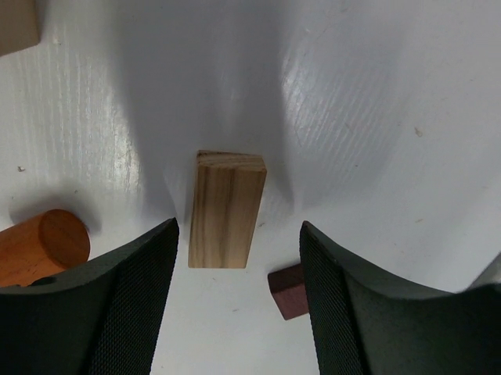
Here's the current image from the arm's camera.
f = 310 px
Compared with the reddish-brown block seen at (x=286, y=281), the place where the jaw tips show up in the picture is higher.
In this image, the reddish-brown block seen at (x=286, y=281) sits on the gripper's right.
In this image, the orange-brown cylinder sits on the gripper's left.
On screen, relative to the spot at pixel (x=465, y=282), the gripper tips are higher.
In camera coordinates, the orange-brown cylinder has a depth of 5 in.
